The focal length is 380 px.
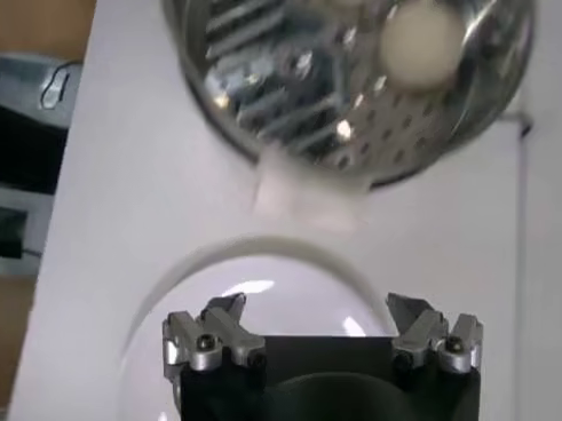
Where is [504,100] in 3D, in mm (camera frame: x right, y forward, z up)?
(176, 286, 87)

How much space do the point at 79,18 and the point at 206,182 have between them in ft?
3.79

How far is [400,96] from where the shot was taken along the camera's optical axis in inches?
13.51

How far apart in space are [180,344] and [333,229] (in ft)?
1.11

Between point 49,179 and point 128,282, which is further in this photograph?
point 49,179

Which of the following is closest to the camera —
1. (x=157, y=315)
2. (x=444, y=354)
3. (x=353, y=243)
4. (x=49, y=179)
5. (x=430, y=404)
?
(x=430, y=404)

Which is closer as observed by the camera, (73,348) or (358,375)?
(358,375)

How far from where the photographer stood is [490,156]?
0.50 meters

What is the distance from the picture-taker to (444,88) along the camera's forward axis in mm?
328

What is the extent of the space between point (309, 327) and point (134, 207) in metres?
0.26

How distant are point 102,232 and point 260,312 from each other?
0.21m

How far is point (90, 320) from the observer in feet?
1.45

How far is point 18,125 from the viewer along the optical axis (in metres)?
0.85

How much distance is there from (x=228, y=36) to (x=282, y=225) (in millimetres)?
224

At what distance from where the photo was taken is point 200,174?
0.47 metres

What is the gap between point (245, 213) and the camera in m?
0.47

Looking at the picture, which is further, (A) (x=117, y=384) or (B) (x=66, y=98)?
(B) (x=66, y=98)

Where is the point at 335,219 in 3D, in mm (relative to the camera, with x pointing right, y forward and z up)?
(71, 476, -11)

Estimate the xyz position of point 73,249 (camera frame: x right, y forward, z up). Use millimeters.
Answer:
(-243, 451, -47)

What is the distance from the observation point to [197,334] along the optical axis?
0.500 feet

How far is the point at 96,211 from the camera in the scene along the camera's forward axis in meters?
0.46

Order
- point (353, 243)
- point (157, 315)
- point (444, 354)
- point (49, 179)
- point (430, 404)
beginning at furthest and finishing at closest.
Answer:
point (49, 179), point (353, 243), point (157, 315), point (444, 354), point (430, 404)

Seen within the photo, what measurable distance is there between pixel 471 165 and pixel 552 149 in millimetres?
123
